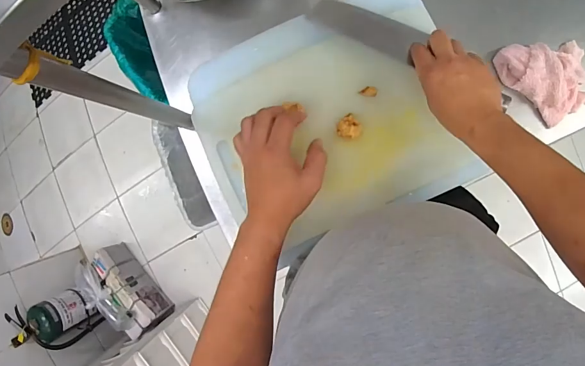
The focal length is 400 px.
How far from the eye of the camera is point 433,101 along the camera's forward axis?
466 mm

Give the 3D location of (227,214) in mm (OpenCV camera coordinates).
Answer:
(-105, 49, 625)

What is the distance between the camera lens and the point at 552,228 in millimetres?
357

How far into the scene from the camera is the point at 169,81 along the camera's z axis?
64.4 cm

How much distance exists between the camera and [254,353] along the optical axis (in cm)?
41.8

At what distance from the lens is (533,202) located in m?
0.38

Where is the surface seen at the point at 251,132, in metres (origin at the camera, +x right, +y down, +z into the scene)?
(-0.054, -0.064, 0.500)

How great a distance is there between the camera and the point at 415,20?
0.54 meters

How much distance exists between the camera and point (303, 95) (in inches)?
22.64

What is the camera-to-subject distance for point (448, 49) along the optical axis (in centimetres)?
45.4

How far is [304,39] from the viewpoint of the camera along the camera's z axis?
0.58 metres

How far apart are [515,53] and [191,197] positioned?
2.829 ft

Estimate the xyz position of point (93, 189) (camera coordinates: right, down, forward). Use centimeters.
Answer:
(-89.4, 1.0, 158.7)
